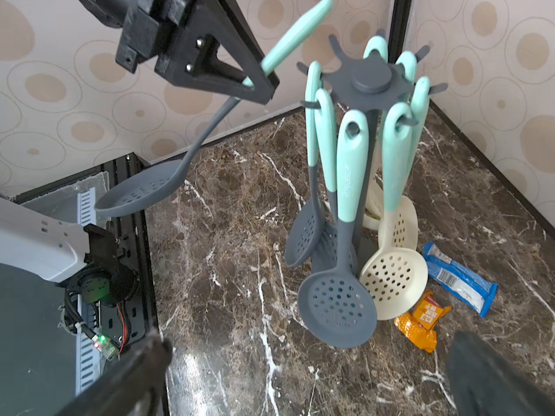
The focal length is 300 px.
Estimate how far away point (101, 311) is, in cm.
52.0
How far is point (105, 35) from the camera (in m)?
0.529
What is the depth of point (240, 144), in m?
0.717
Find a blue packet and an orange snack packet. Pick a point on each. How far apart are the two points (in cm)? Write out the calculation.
Blue packet: pixel (460, 281), depth: about 49.7 cm
Orange snack packet: pixel (416, 323), depth: about 47.4 cm
Difference in the image plane: about 9.9 cm
Depth difference = 49.7 - 47.4 = 2.3 cm
Distance = sqrt(difference in the image plane^2 + depth difference^2) = sqrt(9.9^2 + 2.3^2) = 10.2 cm
